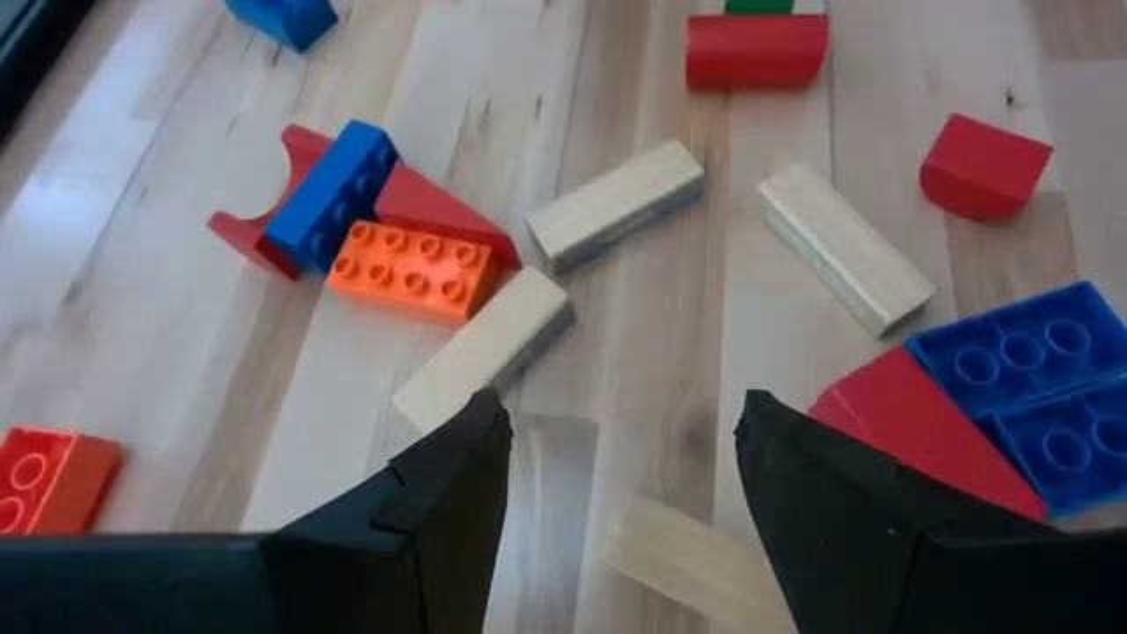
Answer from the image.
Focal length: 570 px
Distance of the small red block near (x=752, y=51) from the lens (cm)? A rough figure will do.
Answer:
25cm
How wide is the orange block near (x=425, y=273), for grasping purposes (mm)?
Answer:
32mm
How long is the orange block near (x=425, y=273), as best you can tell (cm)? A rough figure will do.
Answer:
7cm
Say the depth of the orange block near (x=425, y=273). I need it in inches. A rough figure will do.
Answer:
9in
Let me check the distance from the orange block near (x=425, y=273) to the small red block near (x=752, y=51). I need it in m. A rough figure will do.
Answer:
0.18m
